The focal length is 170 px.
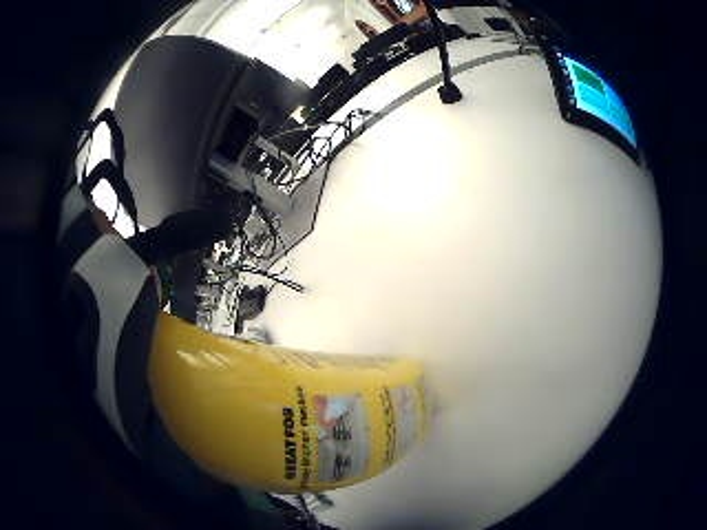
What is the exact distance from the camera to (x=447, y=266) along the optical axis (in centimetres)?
10.9

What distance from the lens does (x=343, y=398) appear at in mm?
49

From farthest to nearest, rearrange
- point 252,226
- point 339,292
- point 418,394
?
point 252,226 > point 339,292 > point 418,394

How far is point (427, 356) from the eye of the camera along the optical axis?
9.2cm

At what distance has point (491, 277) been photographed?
85 millimetres

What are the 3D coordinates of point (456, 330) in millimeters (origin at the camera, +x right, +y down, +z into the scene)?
(60, 46, 88)

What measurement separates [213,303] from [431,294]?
1226 mm

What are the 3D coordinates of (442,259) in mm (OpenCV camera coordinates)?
(61, 3, 113)

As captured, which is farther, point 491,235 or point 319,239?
point 319,239

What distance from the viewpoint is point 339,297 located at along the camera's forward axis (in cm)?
17.1

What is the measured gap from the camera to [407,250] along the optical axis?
137 mm

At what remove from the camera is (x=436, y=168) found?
0.148 m

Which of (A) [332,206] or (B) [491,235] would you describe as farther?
(A) [332,206]

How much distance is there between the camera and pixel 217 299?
32.44 inches

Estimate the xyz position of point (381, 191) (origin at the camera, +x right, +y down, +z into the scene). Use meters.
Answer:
(0.027, -0.079, 0.195)

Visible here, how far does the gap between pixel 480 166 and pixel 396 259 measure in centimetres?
11.4

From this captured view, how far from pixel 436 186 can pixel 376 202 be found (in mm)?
72

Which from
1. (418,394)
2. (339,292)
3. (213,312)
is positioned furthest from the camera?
(213,312)

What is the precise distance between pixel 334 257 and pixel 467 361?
0.170 metres

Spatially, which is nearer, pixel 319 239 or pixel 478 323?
pixel 478 323

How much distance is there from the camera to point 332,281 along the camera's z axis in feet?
0.619

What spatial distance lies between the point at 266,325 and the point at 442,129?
41.5 centimetres

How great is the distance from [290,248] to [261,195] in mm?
160
